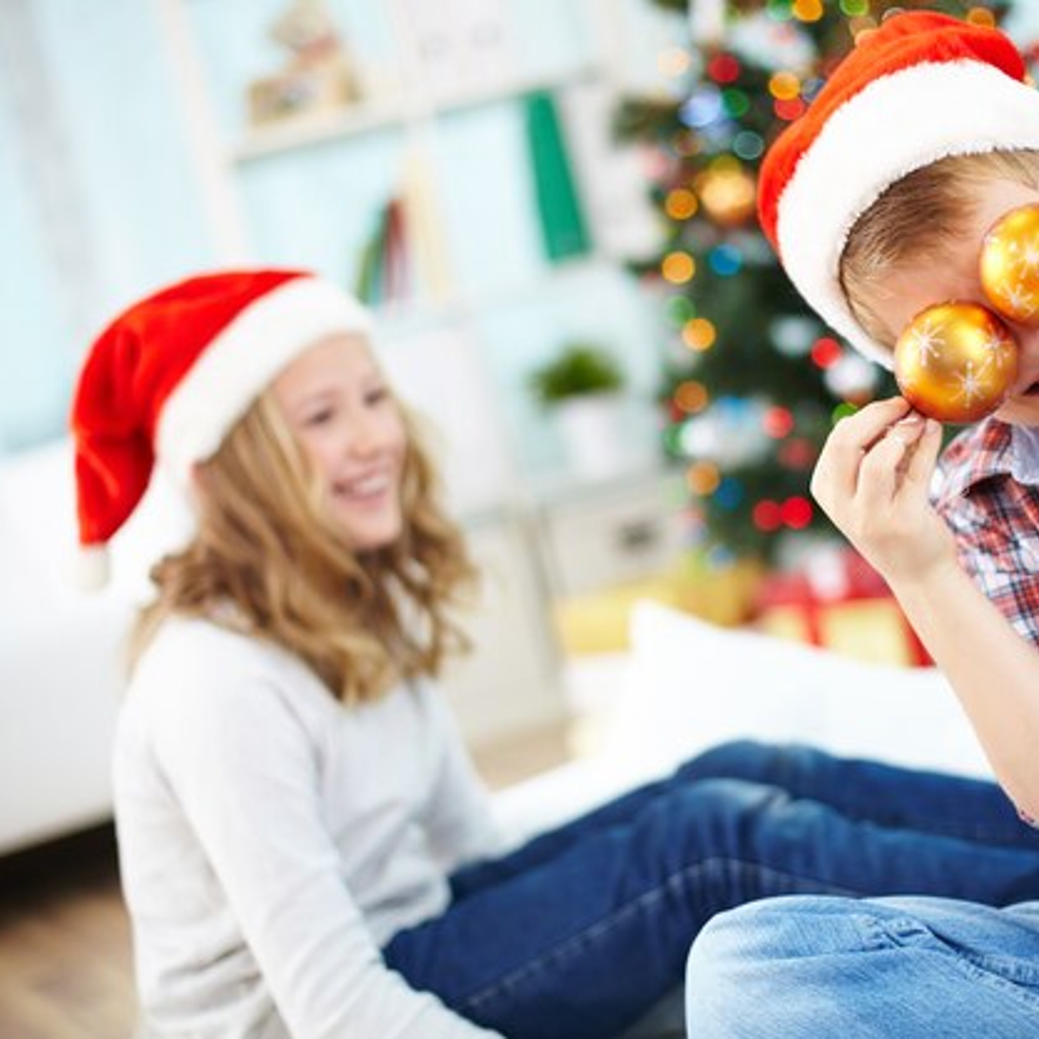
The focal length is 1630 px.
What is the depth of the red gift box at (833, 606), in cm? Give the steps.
Edge pixels: (756, 614), (931, 660)
Physical size ≈ 36.3 cm
Size in the image = sqrt((931 - 756)^2 + (660 - 614)^2) = 181 px
Depth = focal length * physical size / size in the image = 1630 * 36.3 / 181 = 326.9 cm
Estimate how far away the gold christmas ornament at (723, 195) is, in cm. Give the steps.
Edge pixels: (727, 165), (727, 226)
Physical size ≈ 12.2 cm
Size in the image = 226 - 165 = 61 px
Depth = focal length * physical size / size in the image = 1630 * 12.2 / 61 = 326.0 cm
